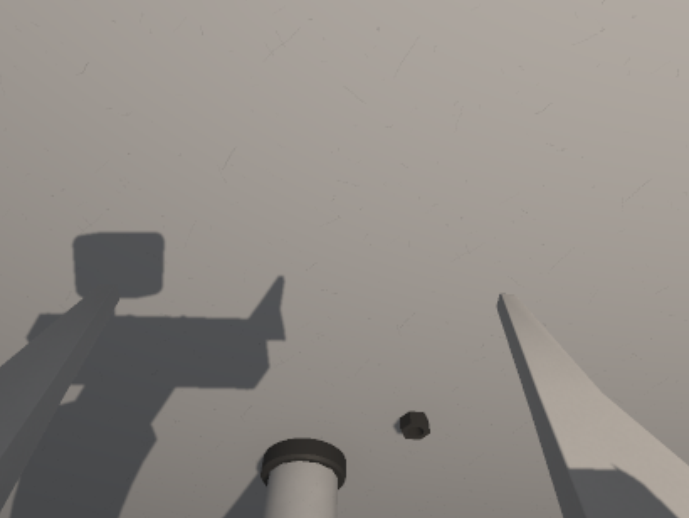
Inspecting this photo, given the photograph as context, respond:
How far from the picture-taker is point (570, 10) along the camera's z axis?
0.246m

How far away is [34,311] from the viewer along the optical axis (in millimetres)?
401

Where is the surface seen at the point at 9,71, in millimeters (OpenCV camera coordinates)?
(-196, -111, 276)

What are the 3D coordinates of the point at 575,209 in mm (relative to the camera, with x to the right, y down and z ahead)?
(161, -36, 326)

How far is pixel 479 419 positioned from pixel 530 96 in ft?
1.079

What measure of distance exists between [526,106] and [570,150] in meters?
0.045

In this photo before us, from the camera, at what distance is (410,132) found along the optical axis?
29.3 cm

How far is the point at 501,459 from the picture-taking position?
0.529 metres

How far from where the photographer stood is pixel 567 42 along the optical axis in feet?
0.843

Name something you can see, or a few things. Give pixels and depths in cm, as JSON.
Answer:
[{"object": "nut", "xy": [414, 426], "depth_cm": 46.8}]

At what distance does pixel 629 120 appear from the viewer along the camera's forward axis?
0.284 meters

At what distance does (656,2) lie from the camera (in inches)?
9.55

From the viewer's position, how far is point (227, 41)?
26.1cm
